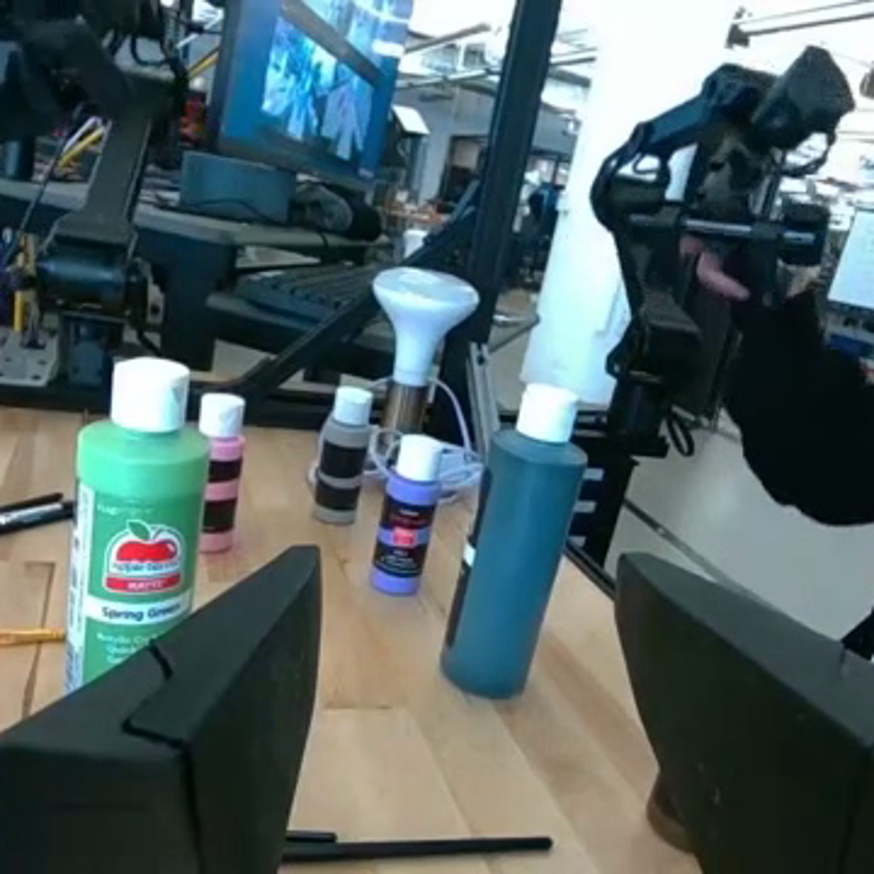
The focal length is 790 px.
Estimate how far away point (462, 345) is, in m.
0.793
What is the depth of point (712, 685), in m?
0.080
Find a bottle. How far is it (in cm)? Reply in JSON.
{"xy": [142, 462], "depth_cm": 29.2}
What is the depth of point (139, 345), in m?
0.763
